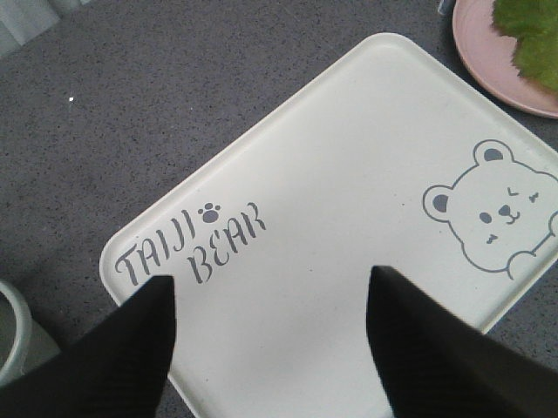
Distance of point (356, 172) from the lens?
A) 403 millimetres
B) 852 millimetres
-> A
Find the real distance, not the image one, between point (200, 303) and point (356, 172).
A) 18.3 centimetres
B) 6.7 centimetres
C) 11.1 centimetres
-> A
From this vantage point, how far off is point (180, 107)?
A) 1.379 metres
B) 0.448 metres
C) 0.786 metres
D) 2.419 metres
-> B
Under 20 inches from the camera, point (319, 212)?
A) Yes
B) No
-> A
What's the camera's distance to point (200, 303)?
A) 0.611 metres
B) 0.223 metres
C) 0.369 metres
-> C
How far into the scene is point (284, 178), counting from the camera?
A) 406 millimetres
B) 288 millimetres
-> A
